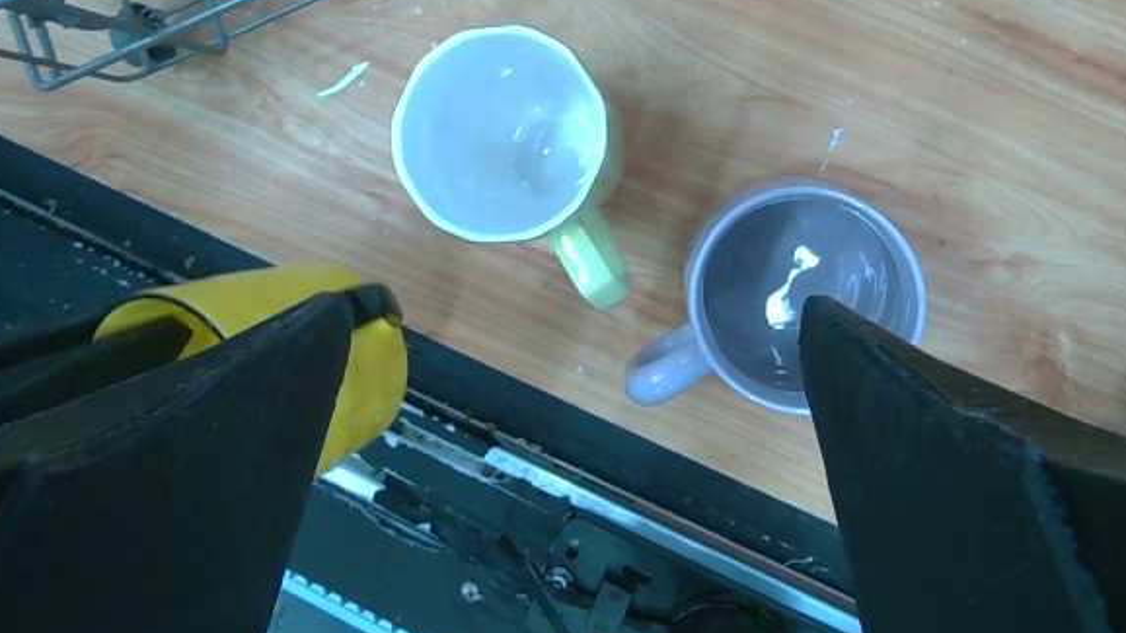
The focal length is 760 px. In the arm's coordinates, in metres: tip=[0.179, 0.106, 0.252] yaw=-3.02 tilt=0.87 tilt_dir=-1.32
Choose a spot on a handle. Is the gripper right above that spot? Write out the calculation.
Handle: pixel (673, 365)
Spot straight below the gripper: (665, 249)
Error right in the image ~ 0.010 m
Error up in the image ~ -0.044 m
Image right, in the arm's axes = (cos(yaw), sin(yaw)) = (cos(-3.02), sin(-3.02)) = (-0.993, -0.121)
Image up, in the arm's axes = (-sin(yaw), cos(yaw)) = (0.121, -0.993)
Move = error right * image right + error up * image up = 0.010 * (-0.993, -0.121) + (-0.044) * (0.121, -0.993) = (-0.015, 0.042) m
Target = tip + move = (0.179, 0.106) + (-0.015, 0.042) = (0.164, 0.148) m
Distance to move = sqrt((-0.015)**2 + 0.042**2) = 0.045 m
Lined up (within 0.02 m)? 0.045 >= 0.02, so no
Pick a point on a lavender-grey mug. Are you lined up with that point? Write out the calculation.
Lavender-grey mug: pixel (793, 240)
Spot straight below the gripper: (665, 249)
Error right in the image ~ 0.064 m
Error up in the image ~ 0.005 m
Image right, in the arm's axes = (cos(yaw), sin(yaw)) = (cos(-3.02), sin(-3.02)) = (-0.993, -0.121)
Image up, in the arm's axes = (-sin(yaw), cos(yaw)) = (0.121, -0.993)
Move = error right * image right + error up * image up = 0.064 * (-0.993, -0.121) + 0.005 * (0.121, -0.993) = (-0.063, -0.013) m
Target = tip + move = (0.179, 0.106) + (-0.063, -0.013) = (0.116, 0.093) m
Distance to move = sqrt((-0.063)**2 + (-0.013)**2) = 0.064 m
Lined up (within 0.02 m)? 0.064 >= 0.02, so no
